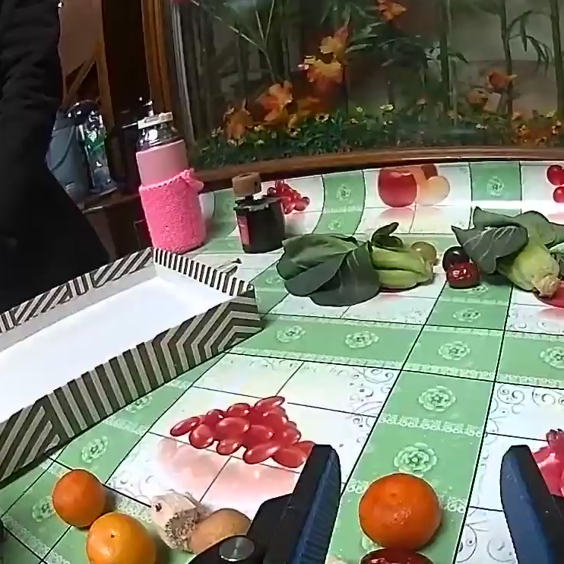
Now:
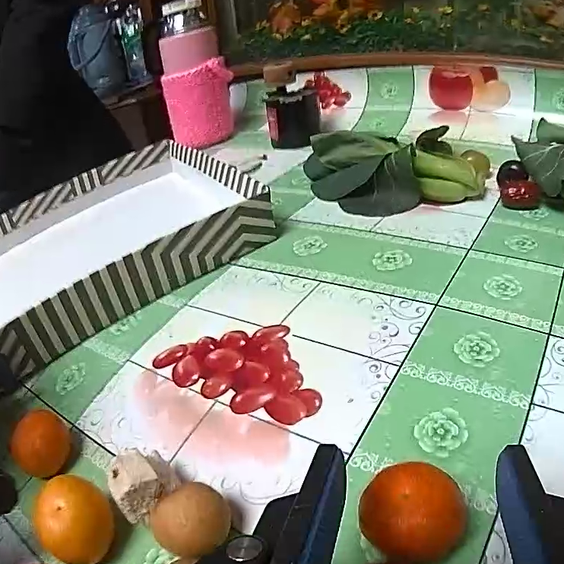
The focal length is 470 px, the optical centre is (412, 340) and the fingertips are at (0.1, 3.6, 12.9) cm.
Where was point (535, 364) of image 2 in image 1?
[485, 404]
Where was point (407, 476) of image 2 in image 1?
[393, 484]
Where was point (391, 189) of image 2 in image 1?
[354, 282]
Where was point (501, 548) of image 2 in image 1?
[472, 535]
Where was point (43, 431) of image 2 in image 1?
[83, 485]
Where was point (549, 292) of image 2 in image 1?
[492, 350]
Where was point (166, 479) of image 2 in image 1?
[201, 509]
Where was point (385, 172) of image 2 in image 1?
[348, 267]
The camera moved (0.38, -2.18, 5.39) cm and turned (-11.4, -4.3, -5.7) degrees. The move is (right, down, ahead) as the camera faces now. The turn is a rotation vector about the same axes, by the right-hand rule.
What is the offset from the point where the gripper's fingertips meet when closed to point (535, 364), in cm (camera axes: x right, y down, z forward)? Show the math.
Match in image 1: (485, 404)
Lens distortion: small
Without the rotation = (485, 404) rotated by (11.4, 4.3, 5.7) degrees = (519, 319)
Shift in y = 319 - 364 = -45 px
Pixels from centre = 319 - 340 = -21 px
Depth = (focal length × move down - pixels from centre × move ahead) / shift = (470 × (-2.18) - (-21) × 5.39) / (-45) = (-1024.6 - (-113.19)) / (-45) = -911.41 / (-45) = 20.3 cm
Right of the camera = (x - centre x) × depth / focal length = (535 - 412) × 20.3 / 470 = 5.3 cm
Down from the camera = (y - centre y) × depth / focal length = (364 - 340) × 20.3 / 470 = 1.0 cm
Offset = (right, down, depth) - fingertips = (5.3, 1.0, 20.3) - (0.1, 3.6, 12.9) = (5.2, -2.6, 7.4) cm
If I closed now, would that point be between the fingertips? no
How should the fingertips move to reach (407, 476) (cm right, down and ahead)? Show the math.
Match in image 1: (393, 484)
Lens distortion: small
Without the rotation = (393, 484) rotated by (11.4, 4.3, 5.7) degrees = (419, 386)
Shift in y = 386 - 476 = -90 px
Pixels from centre = 386 - 340 = 46 px
Depth = (focal length × move down - pixels from centre × move ahead) / shift = (470 × (-2.18) - 46 × 5.39) / (-90) = (-1024.6 - 247.94) / (-90) = -1272.54 / (-90) = 14.1 cm
Right of the camera = (x - centre x) × depth / focal length = (407 - 412) × 14.1 / 470 = -0.1 cm
Down from the camera = (y - centre y) × depth / focal length = (476 - 340) × 14.1 / 470 = 4.1 cm
Offset = (right, down, depth) - fingertips = (-0.1, 4.1, 14.1) - (0.1, 3.6, 12.9) = (-0.2, 0.5, 1.2) cm
If I closed now, would that point be between the fingertips? maybe
